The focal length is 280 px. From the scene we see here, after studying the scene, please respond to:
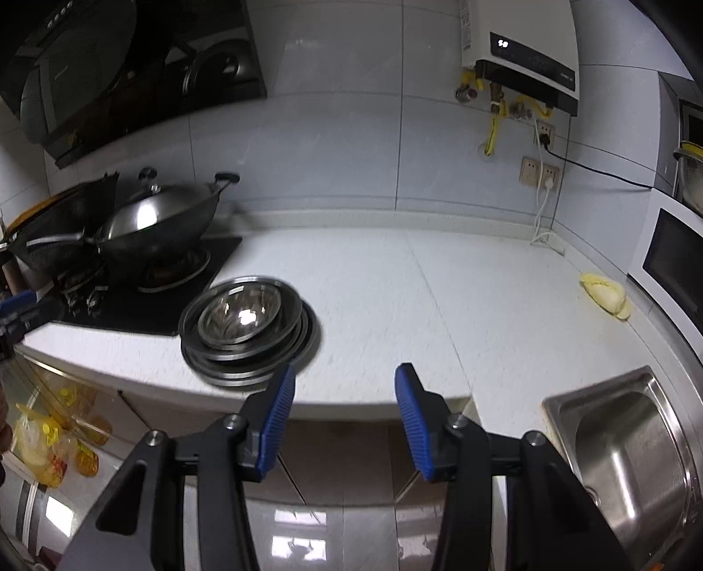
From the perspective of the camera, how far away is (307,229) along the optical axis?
29.83 inches

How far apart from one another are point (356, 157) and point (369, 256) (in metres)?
0.283

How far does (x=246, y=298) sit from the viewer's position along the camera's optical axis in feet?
1.346

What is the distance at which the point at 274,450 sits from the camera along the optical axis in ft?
0.238

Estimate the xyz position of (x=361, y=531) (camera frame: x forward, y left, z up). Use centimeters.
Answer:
(67.1, -3.9, -85.4)

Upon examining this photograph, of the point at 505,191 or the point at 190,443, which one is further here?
the point at 505,191

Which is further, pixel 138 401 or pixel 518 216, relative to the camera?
pixel 518 216

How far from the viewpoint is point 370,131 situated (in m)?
0.639

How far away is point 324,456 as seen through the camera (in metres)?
0.427

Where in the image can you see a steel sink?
[635, 448]

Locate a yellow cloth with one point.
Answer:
(606, 296)

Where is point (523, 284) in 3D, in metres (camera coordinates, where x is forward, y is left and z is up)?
(0.546, -0.398, 0.006)

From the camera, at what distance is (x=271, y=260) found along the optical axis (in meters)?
0.604

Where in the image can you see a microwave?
[675,273]

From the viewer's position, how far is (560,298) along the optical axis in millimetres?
503

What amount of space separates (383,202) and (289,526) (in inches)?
44.57

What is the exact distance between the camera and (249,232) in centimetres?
74.5

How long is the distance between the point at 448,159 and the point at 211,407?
788 millimetres

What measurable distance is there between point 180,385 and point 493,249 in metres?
0.780

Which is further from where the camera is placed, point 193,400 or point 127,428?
point 127,428
